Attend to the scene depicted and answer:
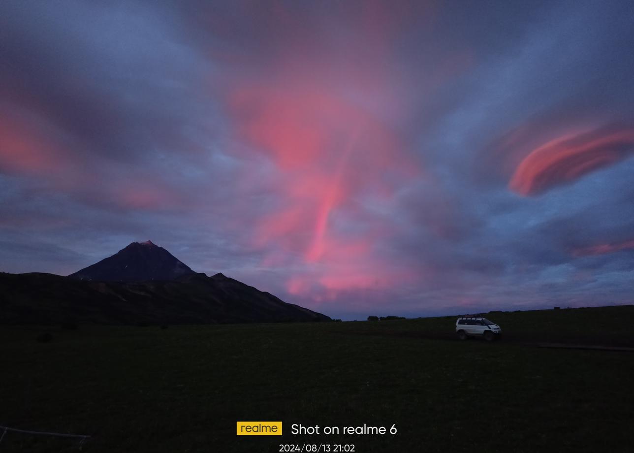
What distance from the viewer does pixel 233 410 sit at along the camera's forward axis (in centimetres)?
1789

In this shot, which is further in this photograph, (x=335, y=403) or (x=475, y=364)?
(x=475, y=364)

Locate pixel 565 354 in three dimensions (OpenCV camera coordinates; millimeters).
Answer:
(20856, 10769, 29391)

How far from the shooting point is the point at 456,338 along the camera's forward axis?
43.7m

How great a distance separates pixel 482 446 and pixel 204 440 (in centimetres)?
1093

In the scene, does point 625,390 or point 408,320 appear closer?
point 625,390

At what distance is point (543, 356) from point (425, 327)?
94.6 ft

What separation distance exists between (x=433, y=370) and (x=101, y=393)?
22.3 metres

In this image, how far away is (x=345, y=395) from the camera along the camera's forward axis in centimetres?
2011

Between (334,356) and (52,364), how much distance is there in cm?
2490

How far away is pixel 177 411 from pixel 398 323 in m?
54.8

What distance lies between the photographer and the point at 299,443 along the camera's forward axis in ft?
47.0

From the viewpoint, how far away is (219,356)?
3375 cm

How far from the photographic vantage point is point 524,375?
76.0 ft

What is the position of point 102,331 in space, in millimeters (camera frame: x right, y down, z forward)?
(-36466, 17877, 59531)

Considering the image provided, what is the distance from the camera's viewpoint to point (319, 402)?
19.0 meters

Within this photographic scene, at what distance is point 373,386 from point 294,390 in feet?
16.2

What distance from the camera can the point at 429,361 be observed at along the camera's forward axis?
93.8 ft

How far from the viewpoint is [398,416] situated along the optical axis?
16.6 metres

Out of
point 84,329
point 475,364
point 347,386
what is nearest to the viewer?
point 347,386

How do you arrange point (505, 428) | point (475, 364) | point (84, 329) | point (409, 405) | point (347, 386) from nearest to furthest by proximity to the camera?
point (505, 428)
point (409, 405)
point (347, 386)
point (475, 364)
point (84, 329)

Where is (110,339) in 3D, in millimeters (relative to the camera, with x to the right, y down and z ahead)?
(-29147, 15839, 49281)
